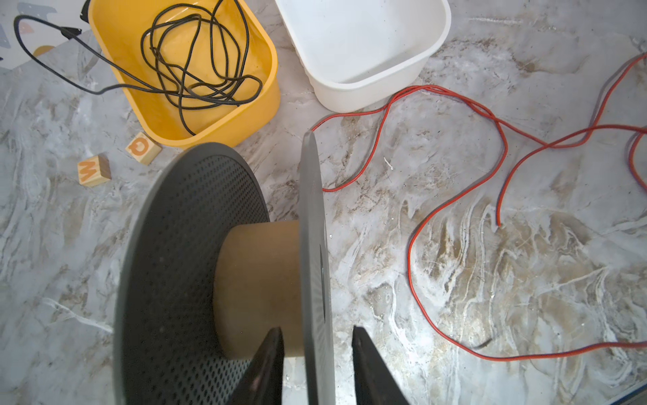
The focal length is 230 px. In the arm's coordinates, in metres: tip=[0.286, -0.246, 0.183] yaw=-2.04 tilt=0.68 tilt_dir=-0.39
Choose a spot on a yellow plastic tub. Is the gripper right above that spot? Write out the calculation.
Yellow plastic tub: pixel (120, 19)
Spot straight below the gripper: (317, 345)
Error right in the picture ≈ -0.265 m
Error up in the picture ≈ 0.330 m
Picture right, in the arm's axes = (cos(yaw), sin(yaw)) = (cos(-2.04), sin(-2.04)) = (-0.452, -0.892)
Picture up, in the arm's axes = (-sin(yaw), cos(yaw)) = (0.892, -0.452)
Move = error right × picture right + error up × picture up = -0.265 × (-0.452, -0.892) + 0.330 × (0.892, -0.452) = (0.414, 0.087) m
Target = tip + move = (0.286, -0.246) + (0.414, 0.087) = (0.700, -0.159) m
Distance to move = √(0.414² + 0.087²) = 0.423 m
Lined up (within 0.02 m)? 0.423 ≥ 0.02, so no
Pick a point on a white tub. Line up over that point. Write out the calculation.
White tub: pixel (365, 44)
Spot straight below the gripper: (317, 345)
Error right in the picture ≈ 0.058 m
Error up in the picture ≈ 0.306 m
Picture right, in the arm's axes = (cos(yaw), sin(yaw)) = (cos(-2.04), sin(-2.04)) = (-0.452, -0.892)
Picture up, in the arm's axes = (-sin(yaw), cos(yaw)) = (0.892, -0.452)
Move = error right × picture right + error up × picture up = 0.058 × (-0.452, -0.892) + 0.306 × (0.892, -0.452) = (0.247, -0.190) m
Target = tip + move = (0.286, -0.246) + (0.247, -0.190) = (0.533, -0.436) m
Distance to move = √(0.247² + (-0.190)²) = 0.312 m
Already lined up (within 0.02 m)? 0.312 ≥ 0.02, so no
